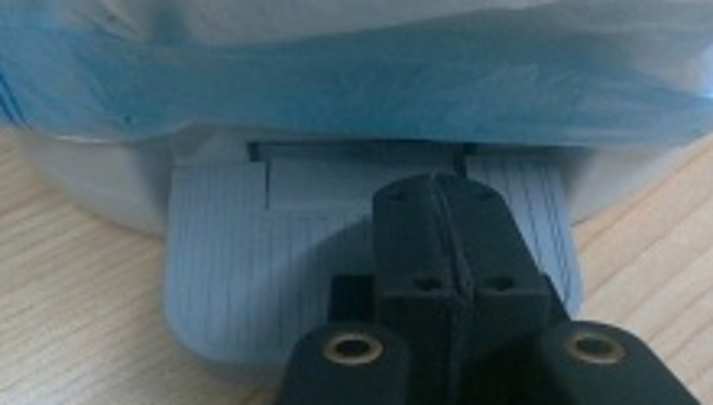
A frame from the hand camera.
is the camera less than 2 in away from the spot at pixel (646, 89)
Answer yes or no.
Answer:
No
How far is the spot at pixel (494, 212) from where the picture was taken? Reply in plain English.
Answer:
About 3.6 in.
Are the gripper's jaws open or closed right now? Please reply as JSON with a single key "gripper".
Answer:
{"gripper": "closed"}
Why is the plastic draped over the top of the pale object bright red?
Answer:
The plastic isn't red; it is a translucent blue.
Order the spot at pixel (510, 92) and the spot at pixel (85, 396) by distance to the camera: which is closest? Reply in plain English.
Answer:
Going with the spot at pixel (510, 92).
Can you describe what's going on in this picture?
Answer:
A black two-fingered gripper points towards a pale, rounded object with a grey, ribbed, pedal-like piece sticking out at its base. Translucent blue plastic hangs over the object's upper part. It all rests on a light wood-grain surface.
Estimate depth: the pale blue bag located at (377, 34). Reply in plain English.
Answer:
Estimated at 3.3 in.
